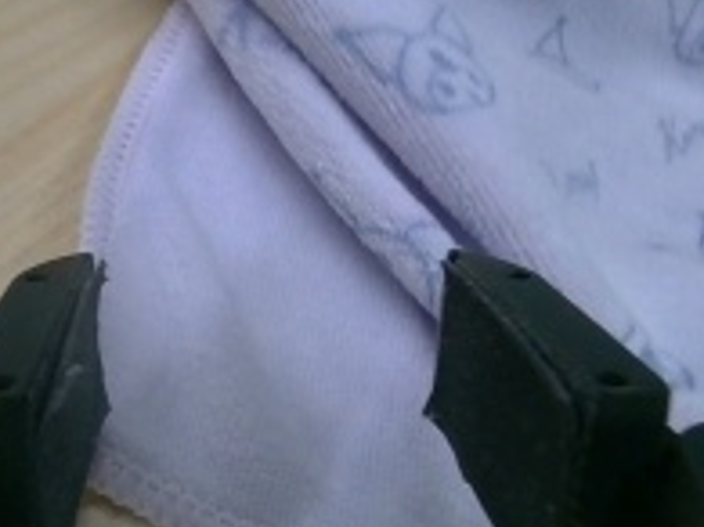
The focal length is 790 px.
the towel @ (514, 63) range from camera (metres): 0.178
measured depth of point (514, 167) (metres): 0.137
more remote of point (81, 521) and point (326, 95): point (326, 95)
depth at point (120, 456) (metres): 0.111
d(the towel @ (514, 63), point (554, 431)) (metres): 0.118
